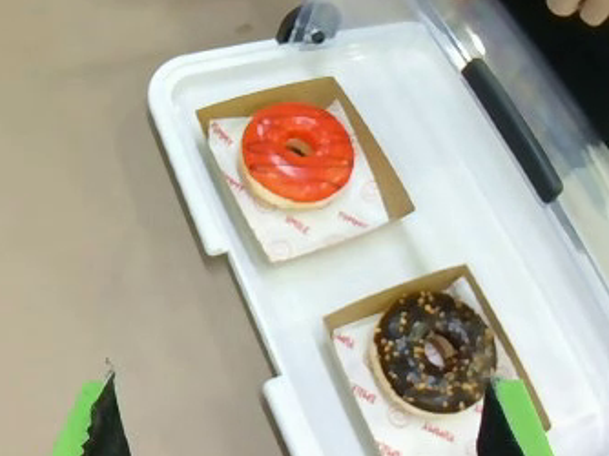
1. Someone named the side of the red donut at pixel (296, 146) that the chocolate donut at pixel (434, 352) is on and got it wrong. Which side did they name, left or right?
left
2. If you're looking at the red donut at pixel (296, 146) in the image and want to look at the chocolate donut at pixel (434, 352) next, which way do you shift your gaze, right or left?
right
